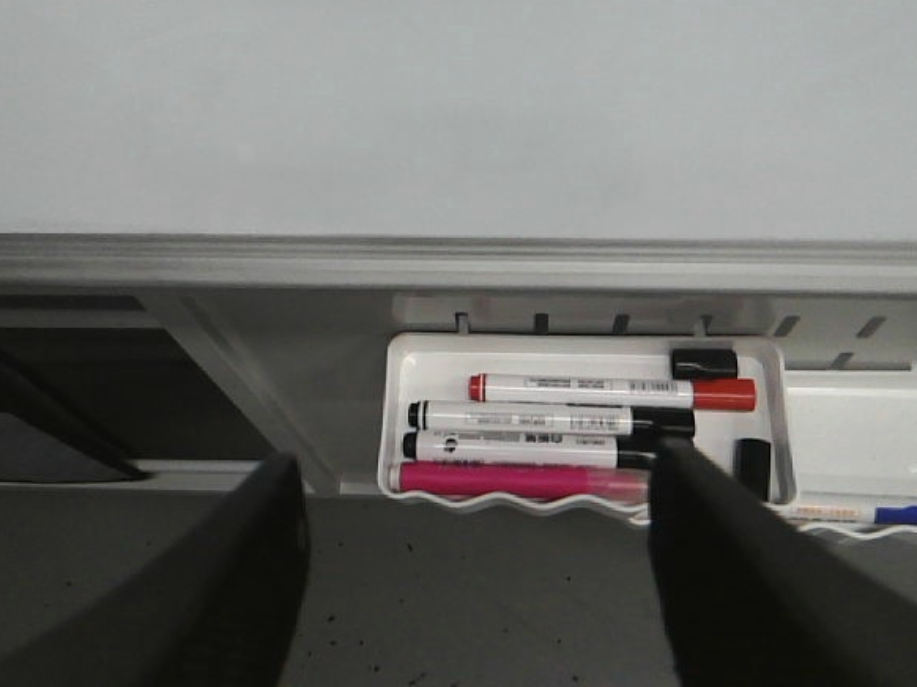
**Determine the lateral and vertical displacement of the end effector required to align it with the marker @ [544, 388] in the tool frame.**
right by 0.036 m, then down by 0.112 m

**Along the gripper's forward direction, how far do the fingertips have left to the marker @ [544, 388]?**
0.250 m

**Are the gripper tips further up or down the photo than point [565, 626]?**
up

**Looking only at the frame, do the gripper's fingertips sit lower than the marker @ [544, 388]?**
yes

